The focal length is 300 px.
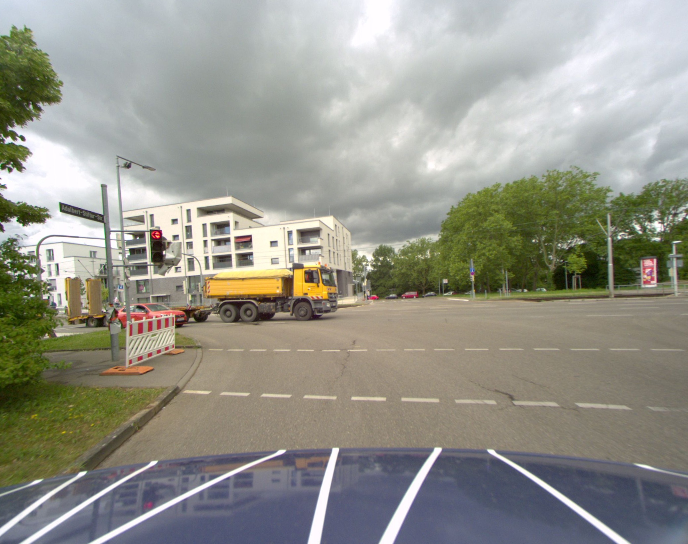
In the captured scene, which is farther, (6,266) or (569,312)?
(569,312)

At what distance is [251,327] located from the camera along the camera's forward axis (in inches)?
602

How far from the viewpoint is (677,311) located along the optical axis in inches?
525

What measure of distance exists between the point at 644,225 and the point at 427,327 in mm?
54755

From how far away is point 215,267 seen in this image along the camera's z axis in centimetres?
5233

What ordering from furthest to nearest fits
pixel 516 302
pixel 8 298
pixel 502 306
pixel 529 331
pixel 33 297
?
pixel 516 302, pixel 502 306, pixel 529 331, pixel 33 297, pixel 8 298

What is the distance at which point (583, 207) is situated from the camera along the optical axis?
1834 inches

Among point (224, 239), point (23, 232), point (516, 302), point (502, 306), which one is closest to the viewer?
point (23, 232)

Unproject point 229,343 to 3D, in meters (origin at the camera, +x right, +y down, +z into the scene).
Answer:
(-4.07, 2.52, 10.42)

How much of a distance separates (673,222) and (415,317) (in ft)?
177

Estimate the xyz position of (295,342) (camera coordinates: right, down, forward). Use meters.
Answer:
(-1.63, 2.35, 9.80)

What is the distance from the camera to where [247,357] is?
792cm

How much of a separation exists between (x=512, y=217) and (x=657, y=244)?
740 inches

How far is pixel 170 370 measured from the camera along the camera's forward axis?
670 centimetres

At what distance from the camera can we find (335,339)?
10.0 metres

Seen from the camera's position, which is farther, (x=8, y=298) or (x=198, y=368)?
(x=198, y=368)

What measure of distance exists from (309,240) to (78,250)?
50.3 m

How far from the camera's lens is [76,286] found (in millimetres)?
20477

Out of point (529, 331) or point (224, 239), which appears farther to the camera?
point (224, 239)

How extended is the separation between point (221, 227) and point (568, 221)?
5658 cm

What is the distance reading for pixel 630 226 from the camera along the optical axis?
44.7 meters

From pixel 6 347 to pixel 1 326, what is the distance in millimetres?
1339

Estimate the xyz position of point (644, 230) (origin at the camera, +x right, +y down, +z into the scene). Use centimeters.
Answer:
(4470, -593, 4702)
